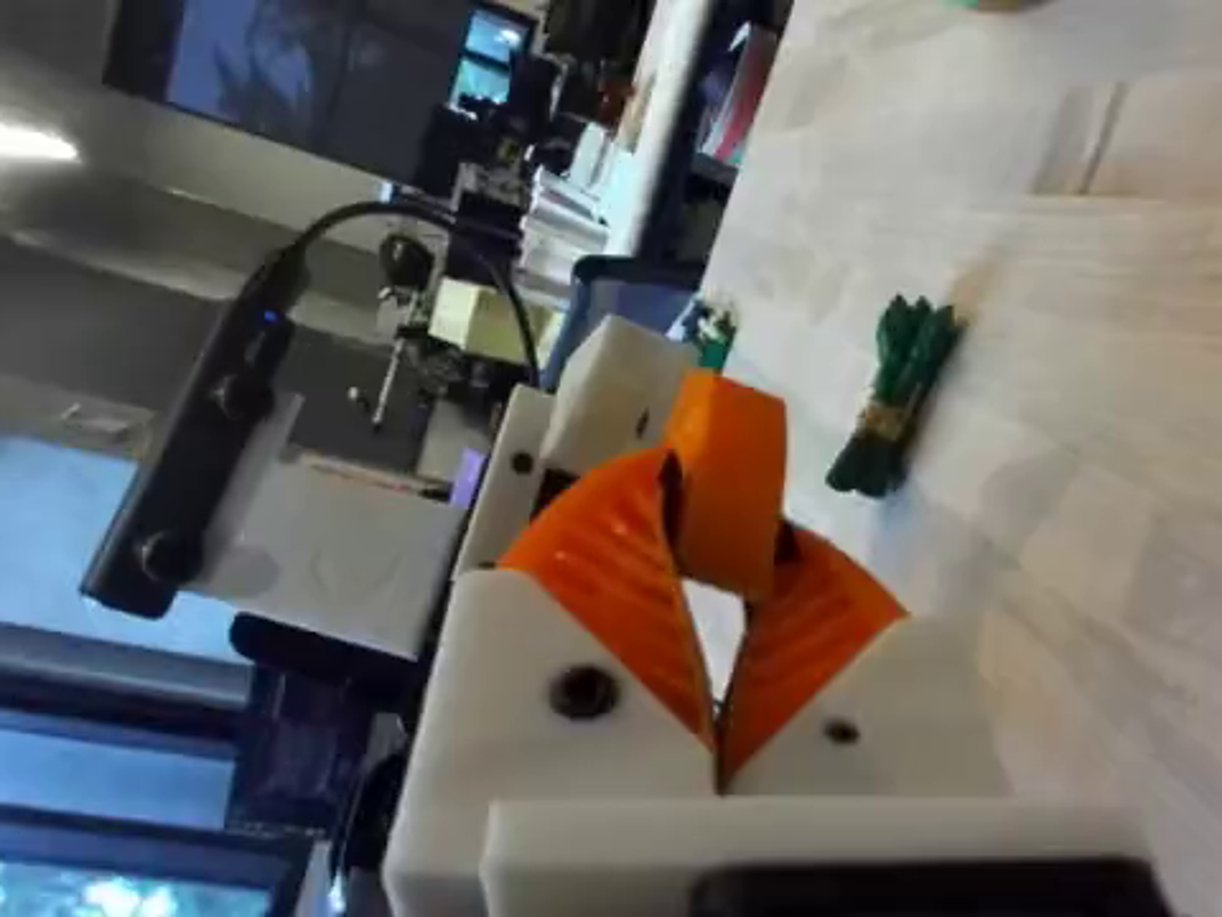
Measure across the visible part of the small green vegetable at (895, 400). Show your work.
Actual size ≈ 9.6 cm
Edge pixels: (864, 494), (929, 301)
Apparent size = √((929 - 864)² + (494 - 301)²) = 204 px
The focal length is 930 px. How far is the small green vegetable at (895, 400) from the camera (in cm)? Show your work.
Depth = focal length · actual size / apparent size = 930 · 9.6 / 204 = 43.8 cm
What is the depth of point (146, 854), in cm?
307.2
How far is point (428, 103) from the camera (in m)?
6.951
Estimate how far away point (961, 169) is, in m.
0.467
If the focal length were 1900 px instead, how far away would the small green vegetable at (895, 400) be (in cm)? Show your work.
Depth = focal length · actual size / apparent size = 1900 · 9.6 / 204 = 89.4 cm
